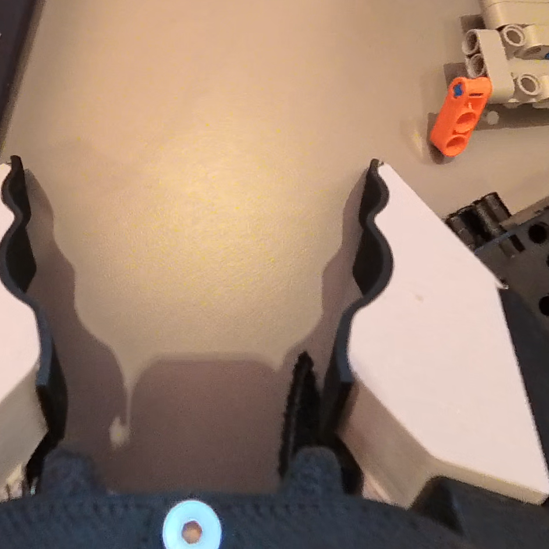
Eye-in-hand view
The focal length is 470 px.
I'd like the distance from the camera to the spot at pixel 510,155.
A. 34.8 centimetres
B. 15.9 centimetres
B.
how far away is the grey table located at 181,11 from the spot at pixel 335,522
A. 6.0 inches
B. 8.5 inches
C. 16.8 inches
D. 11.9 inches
A.
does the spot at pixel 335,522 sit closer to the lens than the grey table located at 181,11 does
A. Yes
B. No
A.
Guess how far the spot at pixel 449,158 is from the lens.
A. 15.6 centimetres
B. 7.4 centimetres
A.
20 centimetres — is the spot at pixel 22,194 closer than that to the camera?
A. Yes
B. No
A.
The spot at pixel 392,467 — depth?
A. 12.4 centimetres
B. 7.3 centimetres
B.
